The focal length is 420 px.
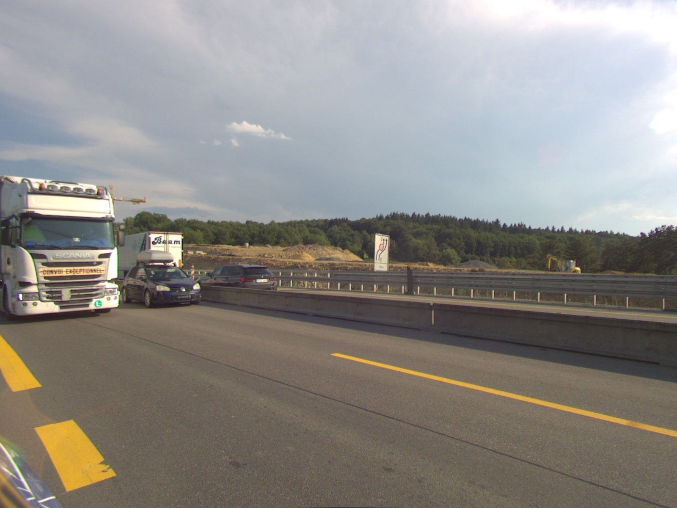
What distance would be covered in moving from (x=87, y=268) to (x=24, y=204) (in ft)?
7.08

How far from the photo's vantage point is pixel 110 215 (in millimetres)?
12544

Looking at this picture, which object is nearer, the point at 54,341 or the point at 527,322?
the point at 527,322

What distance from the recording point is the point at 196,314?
12504mm

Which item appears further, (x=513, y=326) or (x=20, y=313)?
(x=20, y=313)

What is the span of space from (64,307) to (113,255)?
1.83 m

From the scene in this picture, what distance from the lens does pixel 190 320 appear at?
10987mm

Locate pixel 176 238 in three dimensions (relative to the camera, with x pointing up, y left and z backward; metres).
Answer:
(1.18, 12.29, -32.39)

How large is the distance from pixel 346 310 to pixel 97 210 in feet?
25.2

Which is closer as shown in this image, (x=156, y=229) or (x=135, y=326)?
(x=135, y=326)

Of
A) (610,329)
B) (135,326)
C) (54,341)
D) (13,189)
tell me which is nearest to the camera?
(610,329)

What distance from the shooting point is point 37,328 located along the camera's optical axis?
33.5ft

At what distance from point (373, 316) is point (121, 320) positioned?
6765mm

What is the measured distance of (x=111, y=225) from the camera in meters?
12.7

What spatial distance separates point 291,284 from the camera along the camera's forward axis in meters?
15.7

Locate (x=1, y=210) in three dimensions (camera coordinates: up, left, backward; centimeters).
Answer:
(128, 1028, -1309)

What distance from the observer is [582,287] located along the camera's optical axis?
15085 millimetres

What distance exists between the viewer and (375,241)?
75.5ft

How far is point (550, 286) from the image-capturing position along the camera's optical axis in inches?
628

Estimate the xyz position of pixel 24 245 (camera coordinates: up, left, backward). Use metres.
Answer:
(0.20, 8.11, -11.08)

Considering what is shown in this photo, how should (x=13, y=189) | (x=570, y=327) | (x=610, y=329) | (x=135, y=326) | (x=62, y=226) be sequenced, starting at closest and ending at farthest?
(x=610, y=329) < (x=570, y=327) < (x=135, y=326) < (x=13, y=189) < (x=62, y=226)

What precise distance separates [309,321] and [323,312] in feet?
2.43

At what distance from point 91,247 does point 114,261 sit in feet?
2.28
